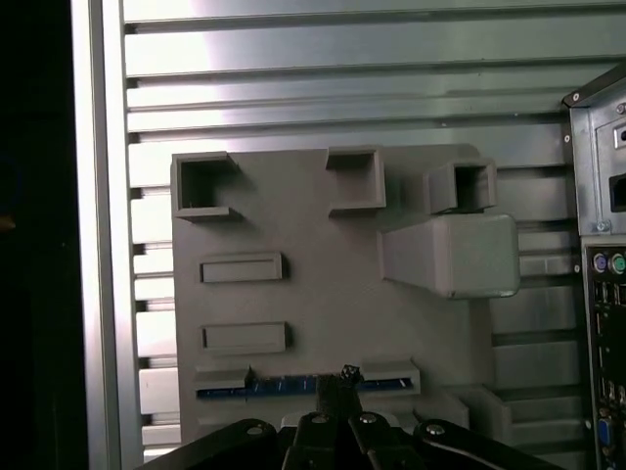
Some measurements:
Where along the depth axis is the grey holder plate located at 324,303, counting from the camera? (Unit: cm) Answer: 26.6 centimetres
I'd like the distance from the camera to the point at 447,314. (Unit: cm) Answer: 26.9 centimetres
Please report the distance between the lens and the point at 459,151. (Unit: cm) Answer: 27.3 centimetres
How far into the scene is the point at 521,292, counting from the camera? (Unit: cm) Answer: 27.7 centimetres
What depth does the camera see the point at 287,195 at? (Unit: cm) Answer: 26.7 centimetres
